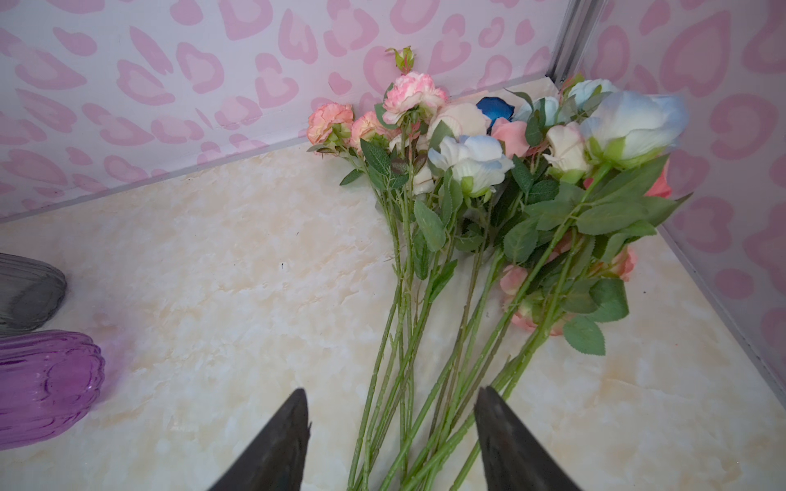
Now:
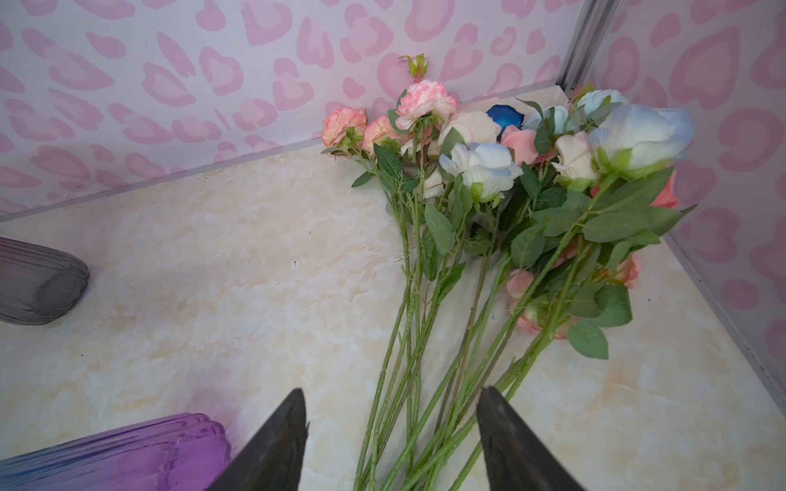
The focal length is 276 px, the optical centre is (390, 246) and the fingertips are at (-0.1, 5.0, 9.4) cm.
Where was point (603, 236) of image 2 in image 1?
[597, 228]
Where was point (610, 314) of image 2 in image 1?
[606, 309]
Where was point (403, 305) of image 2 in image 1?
[394, 306]
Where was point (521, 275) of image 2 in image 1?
[515, 272]
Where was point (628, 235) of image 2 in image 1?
[623, 226]
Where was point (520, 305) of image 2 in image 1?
[515, 301]
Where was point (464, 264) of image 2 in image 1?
[456, 261]
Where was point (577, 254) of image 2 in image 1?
[571, 247]
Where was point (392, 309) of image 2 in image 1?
[383, 310]
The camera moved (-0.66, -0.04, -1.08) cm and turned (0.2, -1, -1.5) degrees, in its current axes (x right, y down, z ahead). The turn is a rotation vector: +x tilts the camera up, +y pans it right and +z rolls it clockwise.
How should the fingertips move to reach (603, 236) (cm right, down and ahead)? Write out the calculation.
In image 1: (597, 228)
Lens distortion: small
Without the rotation = (597, 228) rotated by (-0.2, 1, 1.5) degrees = (605, 234)
Disparity in x = 605 - 603 = 2 px, too small to triangulate
Depth ≈ 24.7 cm
Right of the camera ≈ 19.2 cm
Down from the camera ≈ -0.8 cm
From the fingertips = (right, down, depth) - fingertips = (19.2, -0.8, 24.7) - (-0.1, 5.0, 9.4) = (19.3, -5.8, 15.3) cm
If I closed now, would that point be between the fingertips? no
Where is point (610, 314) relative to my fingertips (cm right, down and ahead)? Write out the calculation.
In image 1: (606, 309)
Lens distortion: small
Without the rotation = (606, 309) rotated by (-0.2, 1, 1.5) degrees = (612, 317)
Disparity in y = 317 - 314 = 3 px, too small to triangulate
Depth ≈ 25.5 cm
Right of the camera ≈ 20.4 cm
Down from the camera ≈ 5.9 cm
From the fingertips = (right, down, depth) - fingertips = (20.4, 5.9, 25.5) - (-0.1, 5.0, 9.4) = (20.5, 0.9, 16.1) cm
If I closed now, would that point be between the fingertips? no
